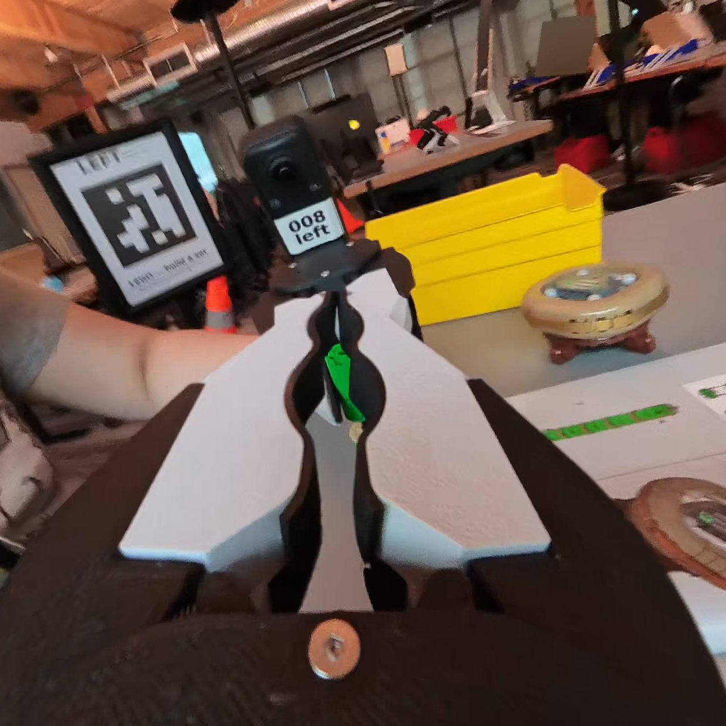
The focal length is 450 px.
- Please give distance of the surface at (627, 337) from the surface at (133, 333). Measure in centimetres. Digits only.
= 44.4
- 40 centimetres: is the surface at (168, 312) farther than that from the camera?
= Yep.
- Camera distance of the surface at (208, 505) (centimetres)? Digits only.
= 7.1
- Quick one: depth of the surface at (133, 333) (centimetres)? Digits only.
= 44.0
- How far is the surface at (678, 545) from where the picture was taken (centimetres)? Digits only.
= 21.1
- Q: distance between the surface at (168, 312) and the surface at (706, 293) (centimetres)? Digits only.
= 88.1
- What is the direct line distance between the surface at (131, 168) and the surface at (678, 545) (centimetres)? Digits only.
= 89.6
